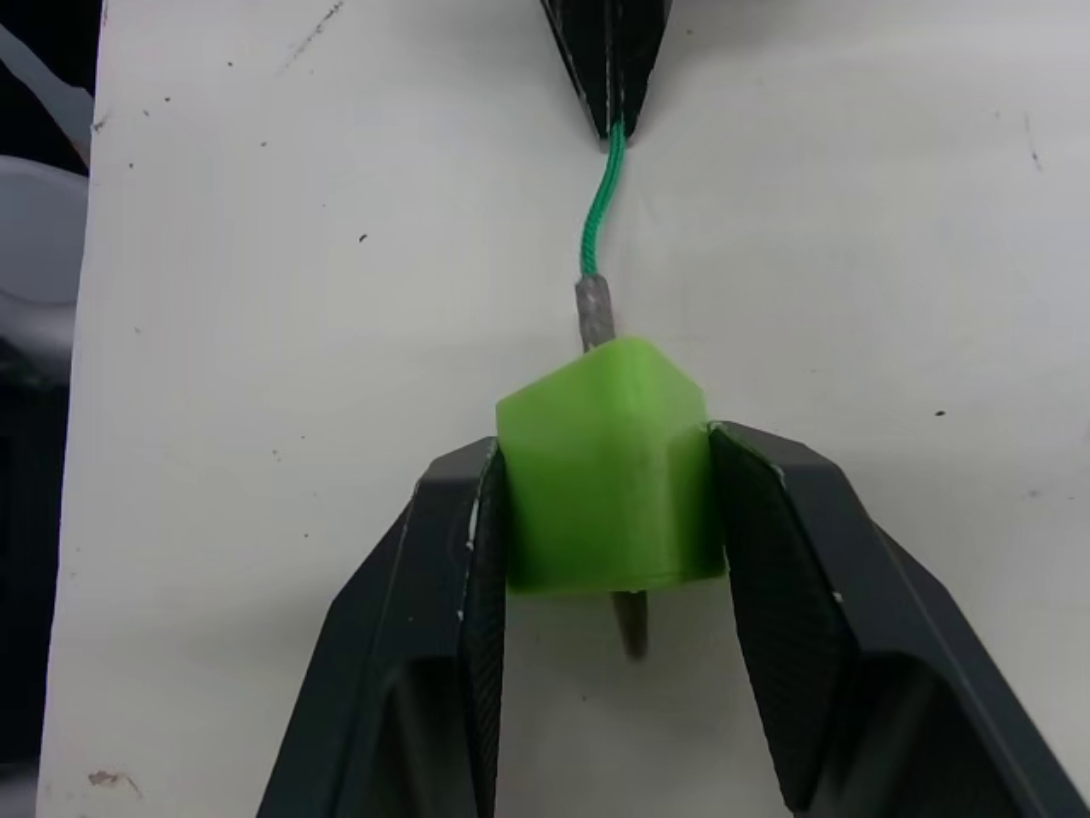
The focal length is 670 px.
(1) how wide the lime green block is? Measure in centimeters. Round it.
Solution: approximately 3 centimetres
(2) Distance of the lime green block from the lens? Measure in centimeters. Round it.
Solution: approximately 8 centimetres
